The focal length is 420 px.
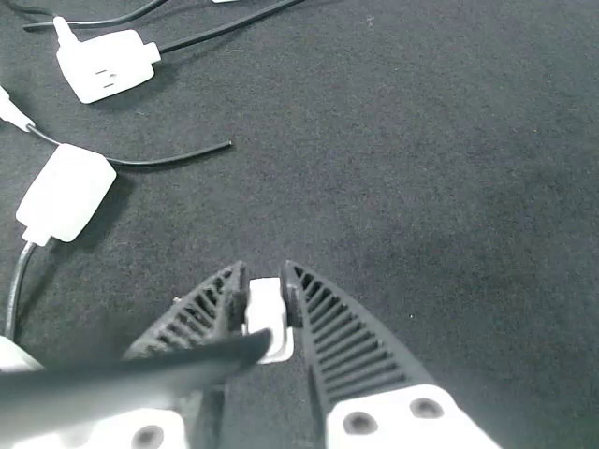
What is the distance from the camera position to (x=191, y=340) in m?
0.099

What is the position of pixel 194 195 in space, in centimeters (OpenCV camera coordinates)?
(-5.6, -1.3, 23.7)

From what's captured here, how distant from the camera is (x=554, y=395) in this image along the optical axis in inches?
7.31

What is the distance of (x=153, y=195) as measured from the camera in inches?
9.42

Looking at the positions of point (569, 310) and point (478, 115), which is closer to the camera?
point (569, 310)

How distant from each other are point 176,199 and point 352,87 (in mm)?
125

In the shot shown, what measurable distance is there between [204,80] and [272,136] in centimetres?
6.2

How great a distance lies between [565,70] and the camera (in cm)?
25.3

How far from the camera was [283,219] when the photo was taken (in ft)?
0.748

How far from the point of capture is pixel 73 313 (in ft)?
0.707

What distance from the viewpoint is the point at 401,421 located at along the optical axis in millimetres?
75

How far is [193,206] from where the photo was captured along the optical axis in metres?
0.235

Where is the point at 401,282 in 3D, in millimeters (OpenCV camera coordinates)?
(53, 32, 210)

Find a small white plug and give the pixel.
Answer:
(267, 323)

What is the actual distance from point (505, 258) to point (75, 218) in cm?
22.0

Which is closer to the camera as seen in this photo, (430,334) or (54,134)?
(430,334)

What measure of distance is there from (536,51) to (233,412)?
0.266m

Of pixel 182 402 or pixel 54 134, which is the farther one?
pixel 54 134
